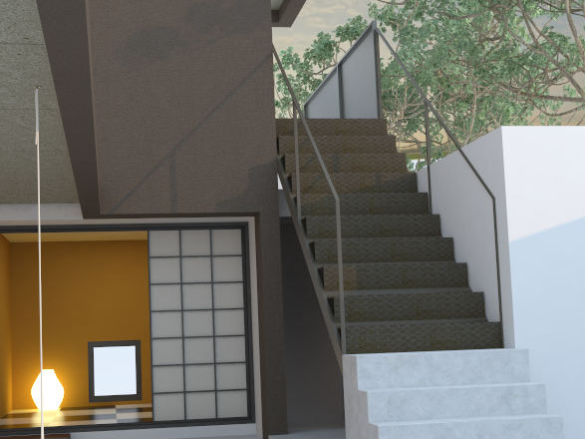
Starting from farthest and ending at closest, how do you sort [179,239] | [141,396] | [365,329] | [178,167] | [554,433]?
1. [141,396]
2. [179,239]
3. [178,167]
4. [365,329]
5. [554,433]

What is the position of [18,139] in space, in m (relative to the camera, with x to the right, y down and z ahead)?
(-1.68, -0.49, 5.31)

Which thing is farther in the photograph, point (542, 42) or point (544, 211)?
point (542, 42)

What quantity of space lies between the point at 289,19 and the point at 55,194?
542 centimetres

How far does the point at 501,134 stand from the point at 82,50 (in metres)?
3.59

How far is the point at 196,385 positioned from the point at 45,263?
3.44 meters

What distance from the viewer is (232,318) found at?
850 cm

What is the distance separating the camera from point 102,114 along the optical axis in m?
7.73

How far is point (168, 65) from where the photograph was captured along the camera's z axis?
26.0ft

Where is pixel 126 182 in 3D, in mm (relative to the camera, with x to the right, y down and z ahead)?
(-1466, -329, 7695)

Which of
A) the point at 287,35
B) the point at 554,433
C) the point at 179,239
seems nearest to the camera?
the point at 554,433

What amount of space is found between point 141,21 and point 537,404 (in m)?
4.75

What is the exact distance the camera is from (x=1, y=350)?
9.58 m

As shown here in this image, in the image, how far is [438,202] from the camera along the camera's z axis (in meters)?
7.29

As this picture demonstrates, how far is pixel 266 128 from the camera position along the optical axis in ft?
26.3

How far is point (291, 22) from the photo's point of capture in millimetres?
11886

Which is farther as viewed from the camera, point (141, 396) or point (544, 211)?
point (141, 396)

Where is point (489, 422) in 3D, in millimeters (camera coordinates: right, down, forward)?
(1171, 1208, 5269)

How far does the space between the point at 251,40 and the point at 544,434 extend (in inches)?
175

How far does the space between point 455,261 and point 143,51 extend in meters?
3.33

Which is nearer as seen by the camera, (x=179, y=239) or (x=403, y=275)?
(x=403, y=275)

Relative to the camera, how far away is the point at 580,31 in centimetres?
2012

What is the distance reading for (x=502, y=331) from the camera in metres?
6.12
